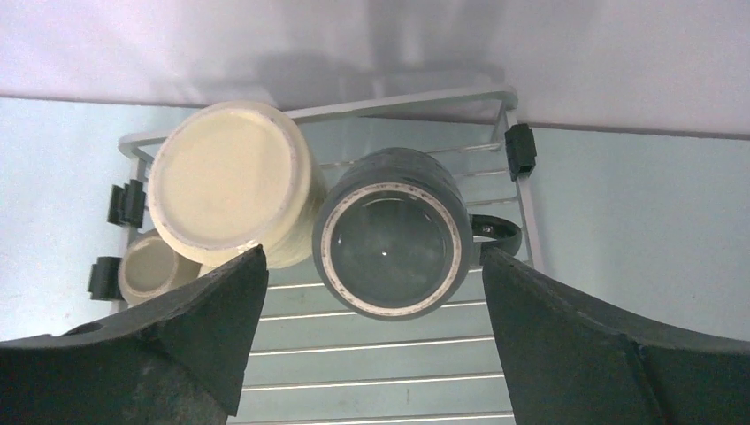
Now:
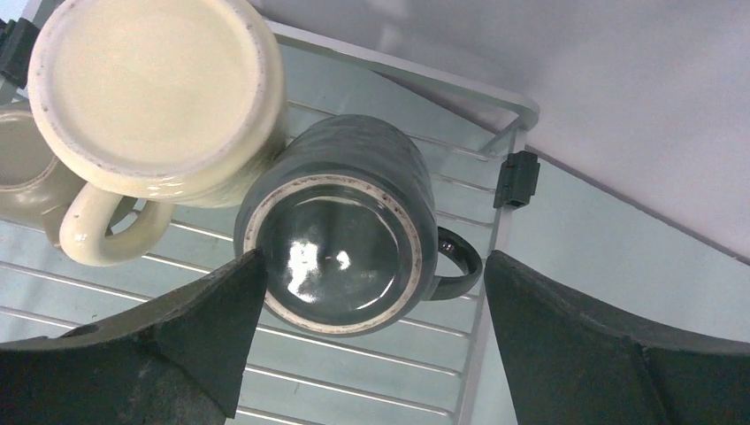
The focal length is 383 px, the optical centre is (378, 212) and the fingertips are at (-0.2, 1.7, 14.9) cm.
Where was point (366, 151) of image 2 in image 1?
[387, 164]
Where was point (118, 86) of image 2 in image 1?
[203, 192]
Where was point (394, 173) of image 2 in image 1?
[413, 171]
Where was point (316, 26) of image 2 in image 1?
[325, 100]
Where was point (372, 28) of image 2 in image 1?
[365, 85]
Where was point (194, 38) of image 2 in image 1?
[240, 141]
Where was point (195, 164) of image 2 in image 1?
[267, 224]
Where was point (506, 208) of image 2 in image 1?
[521, 177]
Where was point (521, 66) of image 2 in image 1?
[487, 63]
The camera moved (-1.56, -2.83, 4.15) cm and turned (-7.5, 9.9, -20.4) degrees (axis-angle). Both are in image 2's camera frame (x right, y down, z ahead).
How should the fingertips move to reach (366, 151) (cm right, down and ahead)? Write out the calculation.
Match in image 1: (387, 164)
Lens distortion: small
Corrected for the turn = (387, 164) rotated by (7.5, -9.9, 20.4) degrees = (347, 107)
Shift in y = 107 - 151 = -44 px
Pixels from centre = 107 - 212 = -105 px
Depth = (focal length · move down - pixels from centre · move ahead) / shift = (383 · (-2.83) - (-105) · 4.15) / (-44) = (-1083.89 - (-435.75)) / (-44) = -648.14 / (-44) = 14.7 cm
Right of the camera = (x - centre x) · depth / focal length = (366 - 378) · 14.7 / 383 = -0.5 cm
Down from the camera = (y - centre y) · depth / focal length = (151 - 212) · 14.7 / 383 = -2.3 cm
Offset = (right, down, depth) - fingertips = (-0.5, -2.3, 14.7) - (-0.2, 1.7, 14.9) = (-0.3, -4.0, -0.2) cm
Between the fingers? no
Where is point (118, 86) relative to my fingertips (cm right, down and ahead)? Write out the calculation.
Match in image 1: (203, 192)
Lens distortion: small
Corrected for the turn = (203, 192) rotated by (7.5, -9.9, 20.4) degrees = (141, 57)
Shift in y = 57 - 86 = -29 px
Pixels from centre = 57 - 212 = -155 px
Depth = (focal length · move down - pixels from centre · move ahead) / shift = (383 · (-2.83) - (-155) · 4.15) / (-29) = (-1083.89 - (-643.25)) / (-29) = -440.64 / (-29) = 15.2 cm
Right of the camera ≈ -10.5 cm
Down from the camera ≈ -5.0 cm
Offset = (right, down, depth) - fingertips = (-10.5, -5.0, 15.2) - (-0.2, 1.7, 14.9) = (-10.3, -6.7, 0.3) cm
Between the fingers? no
